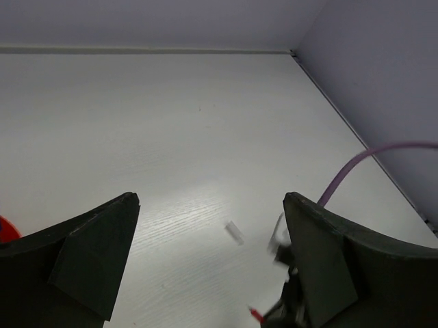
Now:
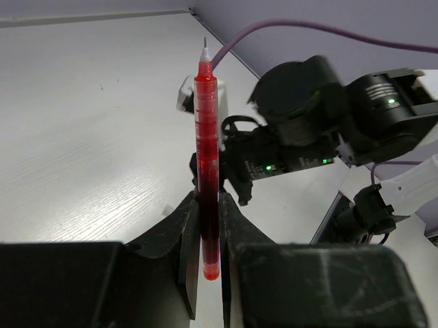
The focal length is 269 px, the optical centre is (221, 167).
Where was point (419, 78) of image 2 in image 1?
moved
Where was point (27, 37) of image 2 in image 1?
[155, 62]
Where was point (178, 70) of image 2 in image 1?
[268, 104]
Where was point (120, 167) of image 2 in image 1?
[199, 178]
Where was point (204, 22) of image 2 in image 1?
[303, 64]
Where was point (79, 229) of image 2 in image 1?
[154, 221]
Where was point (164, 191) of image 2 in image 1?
[231, 209]
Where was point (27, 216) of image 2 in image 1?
hidden
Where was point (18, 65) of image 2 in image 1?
[143, 82]
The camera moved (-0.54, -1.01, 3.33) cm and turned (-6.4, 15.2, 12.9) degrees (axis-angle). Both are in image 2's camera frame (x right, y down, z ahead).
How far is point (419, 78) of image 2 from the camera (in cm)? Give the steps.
Same point in image 1: it moved, so can't triangulate
Depth ≈ 22.5 cm
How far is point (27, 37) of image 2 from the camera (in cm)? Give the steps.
Same point in image 1: (155, 62)
Lens distortion: small
Without the rotation = (155, 62) rotated by (6.4, -15.2, -12.9) degrees = (35, 39)
Shift in x = 35 − 27 = 8 px, too small to triangulate
Depth ≈ 50.3 cm
